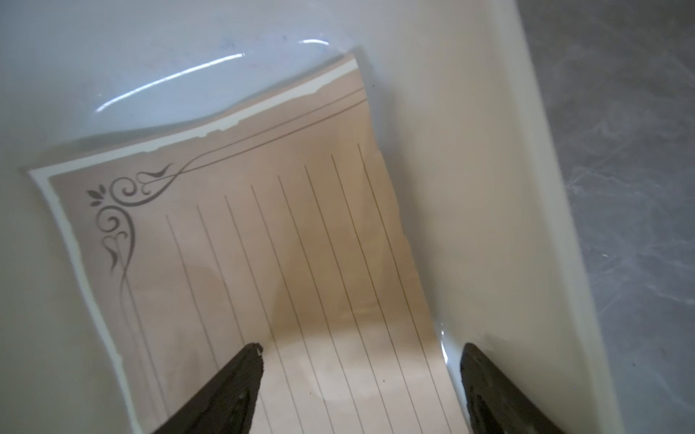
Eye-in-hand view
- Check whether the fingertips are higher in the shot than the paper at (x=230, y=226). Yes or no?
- No
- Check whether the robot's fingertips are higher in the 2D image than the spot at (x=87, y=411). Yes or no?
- Yes
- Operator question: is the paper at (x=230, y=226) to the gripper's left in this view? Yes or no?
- Yes
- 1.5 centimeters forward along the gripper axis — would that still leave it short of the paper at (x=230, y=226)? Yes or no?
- Yes
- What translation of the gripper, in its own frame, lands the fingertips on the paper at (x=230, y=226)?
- 5.8 centimeters left, 3.5 centimeters up, 3.5 centimeters forward
